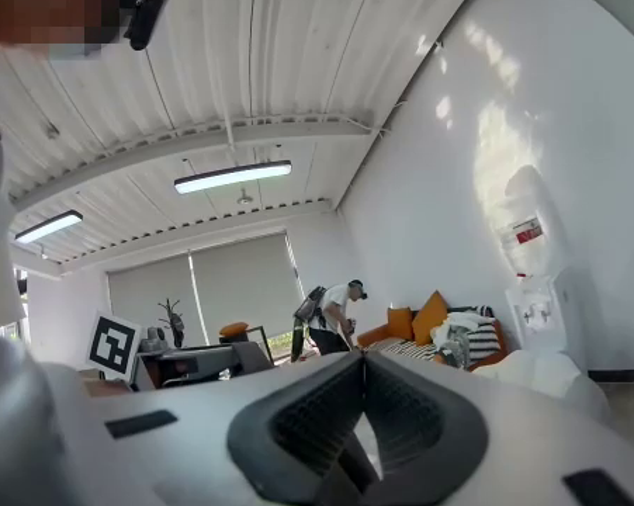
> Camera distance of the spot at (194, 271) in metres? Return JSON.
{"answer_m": 3.43}
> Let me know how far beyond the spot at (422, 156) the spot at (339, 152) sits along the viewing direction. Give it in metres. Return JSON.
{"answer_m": 0.92}
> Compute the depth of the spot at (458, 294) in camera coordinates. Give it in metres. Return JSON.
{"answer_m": 1.59}
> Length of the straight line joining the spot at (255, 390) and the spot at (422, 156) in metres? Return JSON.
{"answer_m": 2.09}
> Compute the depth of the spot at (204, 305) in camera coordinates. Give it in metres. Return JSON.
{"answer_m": 3.32}
